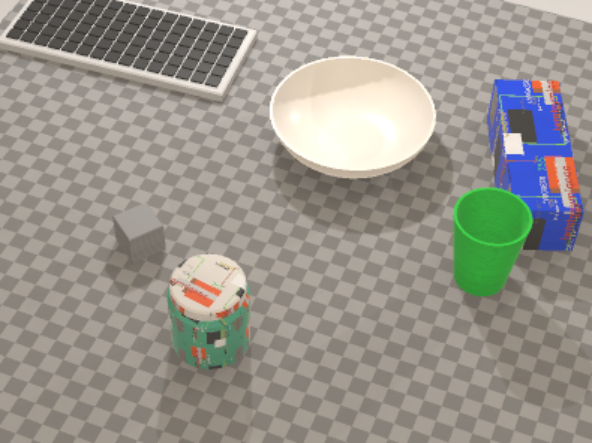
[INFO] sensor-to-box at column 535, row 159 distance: 1.28 m
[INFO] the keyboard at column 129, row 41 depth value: 1.47 m
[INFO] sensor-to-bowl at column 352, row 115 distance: 1.40 m
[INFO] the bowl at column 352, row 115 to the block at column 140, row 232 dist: 0.32 m
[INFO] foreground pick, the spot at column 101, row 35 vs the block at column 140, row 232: The block at column 140, row 232
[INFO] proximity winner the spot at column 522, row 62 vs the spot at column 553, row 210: The spot at column 553, row 210
